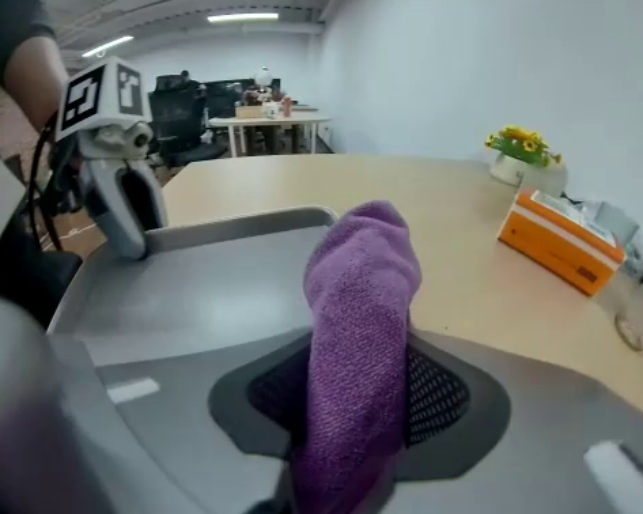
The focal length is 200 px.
Which of point (409, 112) and point (505, 282) is at the front, depth-wise?
Options: point (505, 282) | point (409, 112)
point (505, 282)

Which of point (460, 139) and point (496, 188) is at the front, depth-wise?
Options: point (460, 139) | point (496, 188)
point (496, 188)

Which of point (356, 268) and point (445, 50) is at the front, depth-wise?
Options: point (356, 268) | point (445, 50)
point (356, 268)

Check: point (235, 226) nearer than 20 inches to camera?
Options: Yes | No
Yes

Let me check the distance from point (445, 50) to point (496, 188).
Options: 51.6 inches | 13.9 inches | 21.6 inches | 33.4 inches
33.4 inches

